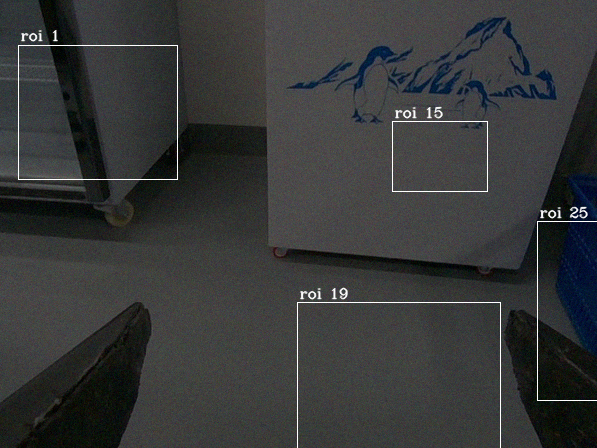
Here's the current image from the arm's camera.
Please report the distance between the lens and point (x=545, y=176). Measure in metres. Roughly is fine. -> 0.78m
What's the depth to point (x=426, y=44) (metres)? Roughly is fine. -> 0.70m
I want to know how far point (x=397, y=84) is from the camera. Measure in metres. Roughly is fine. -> 0.73m
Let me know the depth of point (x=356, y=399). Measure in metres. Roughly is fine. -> 0.70m
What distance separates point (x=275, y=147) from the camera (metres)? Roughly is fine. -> 0.82m
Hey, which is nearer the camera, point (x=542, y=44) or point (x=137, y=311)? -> point (x=137, y=311)
